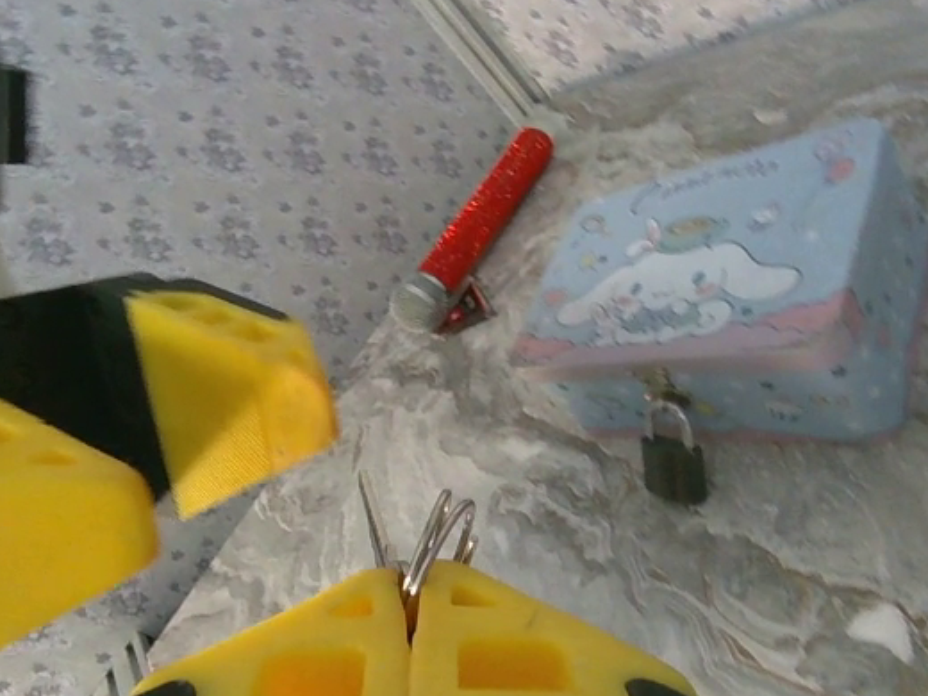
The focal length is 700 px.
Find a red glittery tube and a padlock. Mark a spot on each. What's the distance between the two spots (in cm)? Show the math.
Red glittery tube: pixel (525, 161), depth ≈ 65.9 cm
Padlock: pixel (671, 457), depth ≈ 33.4 cm
Difference in the image plane ≈ 22.7 cm
Depth difference = 65.9 − 33.4 = 32.5 cm
Total distance = √(difference in the image plane² + depth difference²) = √(22.7² + 32.5²) = 39.6 cm
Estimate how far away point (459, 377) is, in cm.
56.0
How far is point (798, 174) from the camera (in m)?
0.318
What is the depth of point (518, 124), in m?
0.858
